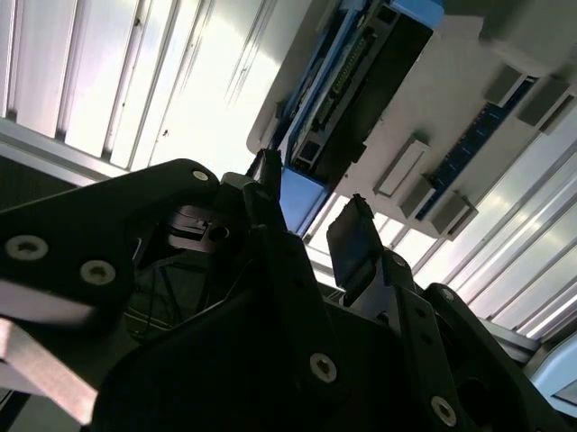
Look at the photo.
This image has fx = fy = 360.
Compute the depth of pixel (520, 211) in camera coordinates. No need to be exact.
0.34 m
Let me know the depth of pixel (213, 15). No need to be exact.
0.26 m
is pixel (370, 157) behind pixel (74, 301) depth-wise
Write 1 for yes and 0 for no.
1
Along the optical axis, what's the offset from pixel (407, 268) to pixel (135, 124)? No need to be exact.
0.18 m
In this picture, how far from the camera is pixel (550, 328)? No need to be exact.
0.41 m
what is distance between pixel (135, 124) and pixel (213, 15)
No need to be exact.
0.11 m
